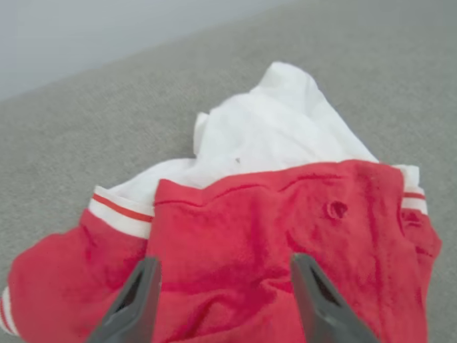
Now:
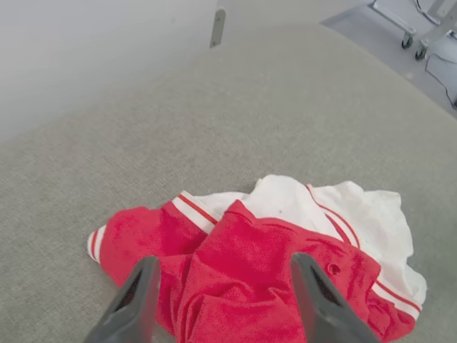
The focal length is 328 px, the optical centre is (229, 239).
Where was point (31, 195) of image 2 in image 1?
[151, 90]
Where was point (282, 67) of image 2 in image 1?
[415, 1]
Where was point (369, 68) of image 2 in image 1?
out of view
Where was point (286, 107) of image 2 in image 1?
[420, 34]
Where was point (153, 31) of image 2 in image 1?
out of view
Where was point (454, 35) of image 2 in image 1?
out of view
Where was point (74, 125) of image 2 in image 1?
[194, 39]
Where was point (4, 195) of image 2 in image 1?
[126, 89]
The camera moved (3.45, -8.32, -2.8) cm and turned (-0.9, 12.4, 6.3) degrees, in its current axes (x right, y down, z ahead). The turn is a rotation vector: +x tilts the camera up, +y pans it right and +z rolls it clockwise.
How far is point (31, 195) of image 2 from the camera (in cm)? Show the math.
Same point in image 1: (151, 90)
Lens distortion: small
Corrected for the turn = (151, 90) rotated by (0.9, -12.4, -6.3) degrees = (51, 85)
Parallax in y = 85 - 195 = -110 px
Pixels from centre = 85 - 239 = -154 px
Depth = (focal length · move down - pixels from centre · move ahead) / parallax = (328 · (-8.32) - (-154) · (-2.8)) / (-110) = (-2728.96 - 431.2) / (-110) = -3160.16 / (-110) = 28.7 cm
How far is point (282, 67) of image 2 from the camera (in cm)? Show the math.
Same point in image 1: (415, 1)
Lens distortion: too large to triangulate
Depth by eye ≈ 45.6 cm
